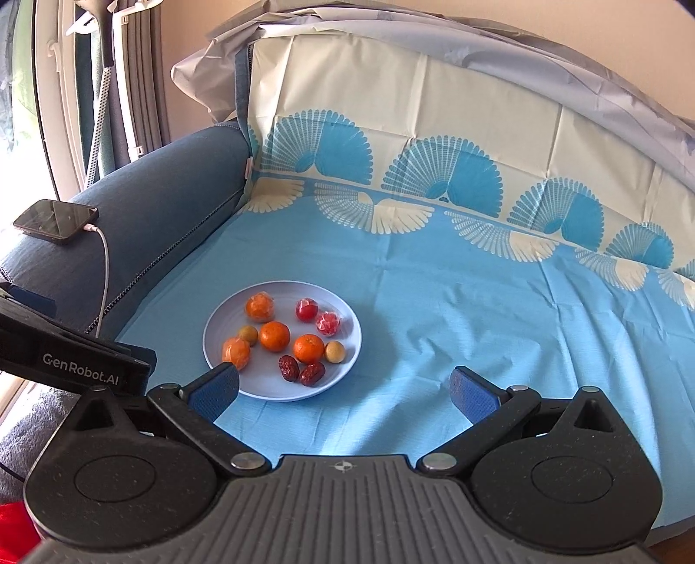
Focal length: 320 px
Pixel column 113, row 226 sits three hundred sixty-seven millimetres from the camera.
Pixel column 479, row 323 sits four hundred forty-nine millimetres from the camera.
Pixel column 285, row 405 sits three hundred thirty-nine millimetres from the camera.
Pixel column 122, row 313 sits three hundred eighty-seven millimetres from the camera.
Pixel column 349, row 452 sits two hundred ninety-five millimetres from the camera.
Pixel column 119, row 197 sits three hundred ninety-three millimetres from the camera.
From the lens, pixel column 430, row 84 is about five hundred sixty-five millimetres away.
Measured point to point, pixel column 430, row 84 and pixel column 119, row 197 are six hundred twenty millimetres apart.
